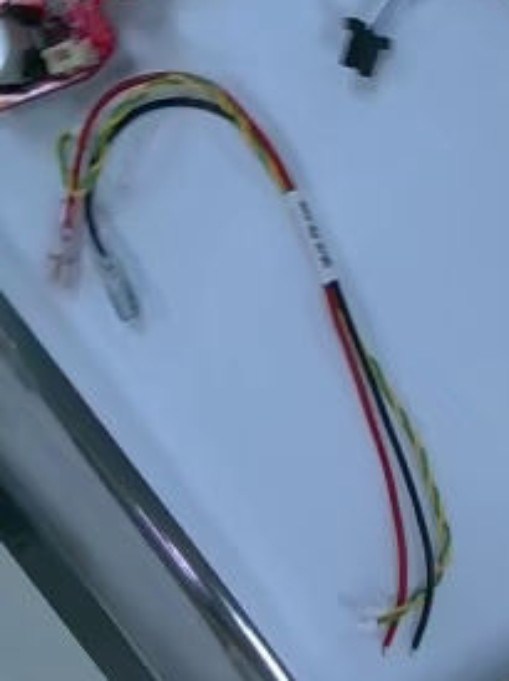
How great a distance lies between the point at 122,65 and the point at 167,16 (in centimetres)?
1.6

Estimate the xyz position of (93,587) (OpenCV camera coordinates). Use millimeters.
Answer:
(-39, 60, 242)

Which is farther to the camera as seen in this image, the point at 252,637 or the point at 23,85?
the point at 252,637

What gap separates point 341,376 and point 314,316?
0.017 meters

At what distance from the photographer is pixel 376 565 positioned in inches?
9.99

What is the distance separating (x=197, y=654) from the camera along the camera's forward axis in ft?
0.822

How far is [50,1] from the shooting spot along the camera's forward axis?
0.227 metres

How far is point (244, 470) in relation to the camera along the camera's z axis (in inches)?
10.02

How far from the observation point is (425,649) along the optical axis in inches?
10.09

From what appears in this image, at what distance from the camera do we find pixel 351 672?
0.261 m

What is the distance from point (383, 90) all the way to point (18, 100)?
0.086m

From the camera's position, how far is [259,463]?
254 mm

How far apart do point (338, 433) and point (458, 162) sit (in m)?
0.073

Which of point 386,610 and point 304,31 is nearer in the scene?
point 304,31

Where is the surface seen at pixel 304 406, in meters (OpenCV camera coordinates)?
(0.013, 0.017, 0.248)

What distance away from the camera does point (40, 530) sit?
0.238 meters

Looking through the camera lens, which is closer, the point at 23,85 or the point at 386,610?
the point at 23,85

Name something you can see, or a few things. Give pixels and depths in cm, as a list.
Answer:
- metal tray (28,463): 24.3 cm
